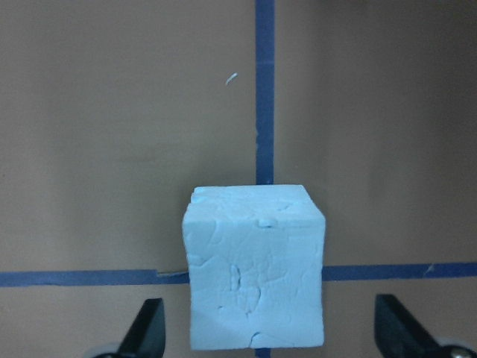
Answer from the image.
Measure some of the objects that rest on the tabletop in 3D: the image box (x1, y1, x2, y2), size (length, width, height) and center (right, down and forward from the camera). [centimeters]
1. light blue foam block: [183, 185, 325, 350]; [6.1, 5.6, 6.0]; [0.7, 3.7, 17.3] cm

